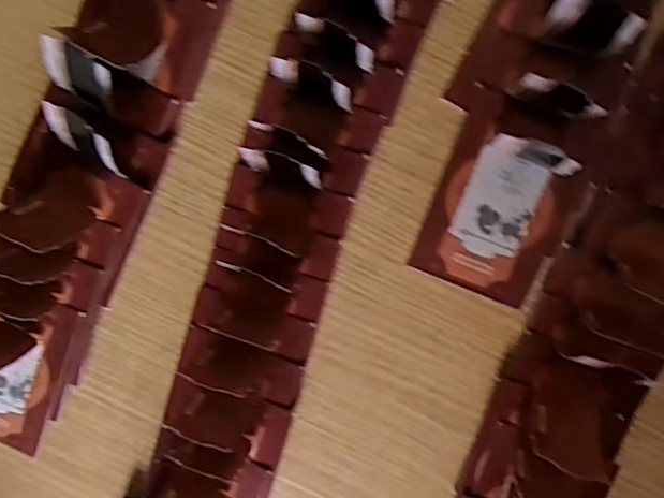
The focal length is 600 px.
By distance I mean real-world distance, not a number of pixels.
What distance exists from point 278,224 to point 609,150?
0.471 feet

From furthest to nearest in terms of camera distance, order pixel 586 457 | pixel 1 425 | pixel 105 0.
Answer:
pixel 1 425
pixel 105 0
pixel 586 457

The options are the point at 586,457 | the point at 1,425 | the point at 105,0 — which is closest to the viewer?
the point at 586,457

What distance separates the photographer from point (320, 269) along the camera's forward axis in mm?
270

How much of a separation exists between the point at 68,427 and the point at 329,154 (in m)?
0.186

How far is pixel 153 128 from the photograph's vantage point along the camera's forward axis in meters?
0.271

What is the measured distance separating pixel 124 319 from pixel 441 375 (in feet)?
0.497

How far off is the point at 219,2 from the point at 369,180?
10.1cm

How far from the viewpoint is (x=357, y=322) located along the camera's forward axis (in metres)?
0.277

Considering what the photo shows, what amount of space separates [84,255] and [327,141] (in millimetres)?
125

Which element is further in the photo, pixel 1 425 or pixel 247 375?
pixel 1 425

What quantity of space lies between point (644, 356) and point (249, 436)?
17.7cm

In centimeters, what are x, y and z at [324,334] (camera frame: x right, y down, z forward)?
(-0.3, 4.0, 27.9)

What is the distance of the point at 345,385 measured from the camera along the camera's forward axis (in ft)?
0.912

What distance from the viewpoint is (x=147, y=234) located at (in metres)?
0.282

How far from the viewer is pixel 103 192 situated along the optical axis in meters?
0.273

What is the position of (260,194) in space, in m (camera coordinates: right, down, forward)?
(-0.031, -0.023, 0.261)

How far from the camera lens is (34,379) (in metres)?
0.291

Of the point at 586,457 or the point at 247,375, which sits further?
the point at 247,375

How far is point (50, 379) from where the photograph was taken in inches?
11.50

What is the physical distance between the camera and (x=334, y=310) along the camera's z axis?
27.7 centimetres

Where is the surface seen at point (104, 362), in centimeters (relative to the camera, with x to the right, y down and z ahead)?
(-11.0, 5.5, 29.5)

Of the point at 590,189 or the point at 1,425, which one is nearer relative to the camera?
the point at 590,189
